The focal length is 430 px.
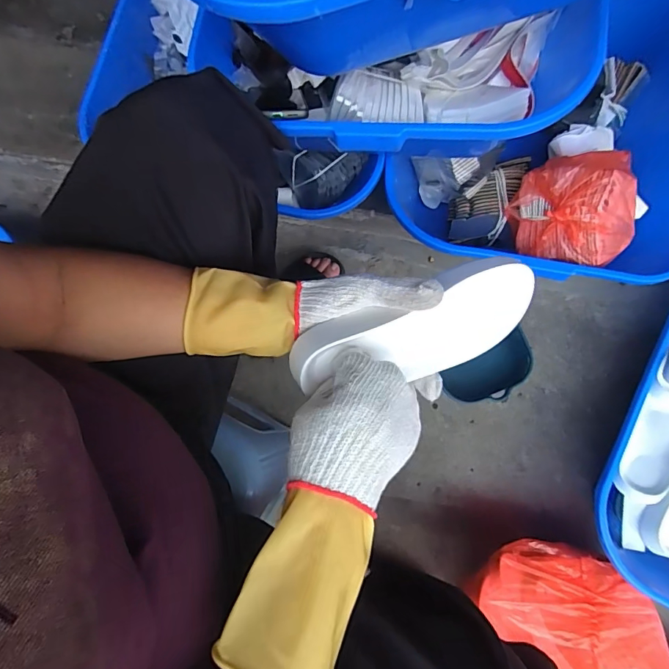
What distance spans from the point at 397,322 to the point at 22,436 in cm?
28.0

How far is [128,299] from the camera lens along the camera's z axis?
14.00 inches

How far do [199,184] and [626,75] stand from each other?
33.11 inches

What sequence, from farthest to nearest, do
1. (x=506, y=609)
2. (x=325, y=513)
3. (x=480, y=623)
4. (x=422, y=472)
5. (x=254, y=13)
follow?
1. (x=422, y=472)
2. (x=506, y=609)
3. (x=480, y=623)
4. (x=254, y=13)
5. (x=325, y=513)

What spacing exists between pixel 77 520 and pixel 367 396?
7.93 inches

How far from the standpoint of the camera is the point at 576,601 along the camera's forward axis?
0.656 metres

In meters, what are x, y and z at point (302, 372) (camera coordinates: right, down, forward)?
(-0.028, 0.033, 0.382)

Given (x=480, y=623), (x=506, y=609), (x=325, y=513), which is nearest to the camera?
(x=325, y=513)

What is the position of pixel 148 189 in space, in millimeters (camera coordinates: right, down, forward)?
(-177, -138, 411)

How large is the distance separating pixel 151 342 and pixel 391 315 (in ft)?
0.685

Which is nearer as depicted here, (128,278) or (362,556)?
(362,556)

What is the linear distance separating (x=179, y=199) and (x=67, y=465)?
0.286 metres

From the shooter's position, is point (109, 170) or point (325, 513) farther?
point (109, 170)

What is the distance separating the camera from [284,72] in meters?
0.647

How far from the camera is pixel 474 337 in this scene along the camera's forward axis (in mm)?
438

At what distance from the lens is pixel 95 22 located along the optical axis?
3.326 ft

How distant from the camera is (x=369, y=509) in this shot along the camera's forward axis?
0.318 m

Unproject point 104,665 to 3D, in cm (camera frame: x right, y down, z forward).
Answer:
(-9.5, 13.7, 17.8)

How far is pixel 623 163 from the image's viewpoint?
2.195 feet

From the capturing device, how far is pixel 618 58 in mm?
808

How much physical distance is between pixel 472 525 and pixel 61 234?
2.642 ft

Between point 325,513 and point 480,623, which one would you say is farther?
point 480,623

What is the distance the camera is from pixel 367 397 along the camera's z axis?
333mm
